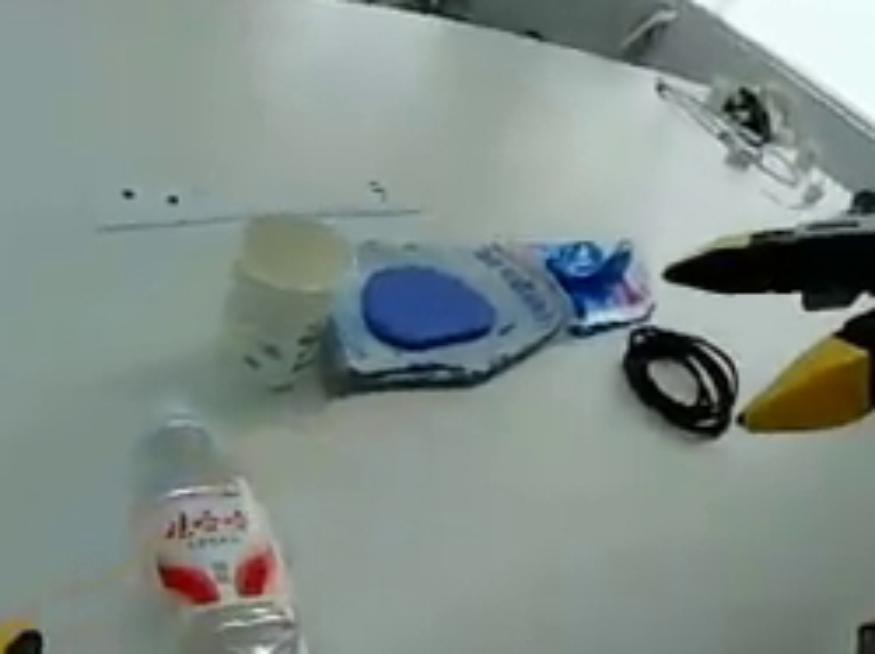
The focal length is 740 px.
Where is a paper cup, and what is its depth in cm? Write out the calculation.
Location: (292, 267)
Opposite edges: (248, 376), (308, 219)
Span in pixels = √((308 - 248)² + (376 - 219)²) = 168 px
True span ≈ 9.4 cm
Depth = focal length · true span / span in pixels = 740 · 9.4 / 168 = 41.4 cm
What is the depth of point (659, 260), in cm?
79.7
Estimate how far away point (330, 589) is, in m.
0.326
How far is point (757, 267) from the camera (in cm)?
33.0
